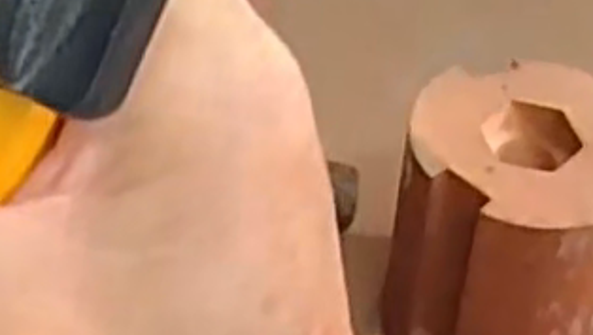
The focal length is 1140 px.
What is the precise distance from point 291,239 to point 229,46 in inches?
1.00

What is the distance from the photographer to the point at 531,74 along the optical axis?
1.263 feet

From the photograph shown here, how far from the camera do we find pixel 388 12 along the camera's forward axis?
0.580m

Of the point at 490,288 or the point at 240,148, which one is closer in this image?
the point at 240,148

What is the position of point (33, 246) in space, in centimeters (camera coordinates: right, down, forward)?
(-3.0, 0.9, 13.3)

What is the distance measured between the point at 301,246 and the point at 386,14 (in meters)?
0.444

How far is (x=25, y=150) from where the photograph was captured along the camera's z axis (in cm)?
13.9

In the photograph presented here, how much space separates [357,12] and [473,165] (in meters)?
0.240

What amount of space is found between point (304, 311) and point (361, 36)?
430mm

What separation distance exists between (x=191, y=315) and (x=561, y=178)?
0.233 metres

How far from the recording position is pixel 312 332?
0.487 ft

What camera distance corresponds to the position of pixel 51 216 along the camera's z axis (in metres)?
0.136

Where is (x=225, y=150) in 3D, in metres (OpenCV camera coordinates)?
(-0.008, -0.002, 0.138)

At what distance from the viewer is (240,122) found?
5.44 inches

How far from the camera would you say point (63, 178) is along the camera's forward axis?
0.455 ft

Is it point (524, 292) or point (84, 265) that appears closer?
point (84, 265)

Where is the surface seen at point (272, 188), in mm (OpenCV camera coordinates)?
(-3, 3, 141)

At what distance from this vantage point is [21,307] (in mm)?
131

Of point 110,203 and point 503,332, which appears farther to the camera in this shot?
point 503,332

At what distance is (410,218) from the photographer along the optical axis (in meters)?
0.374
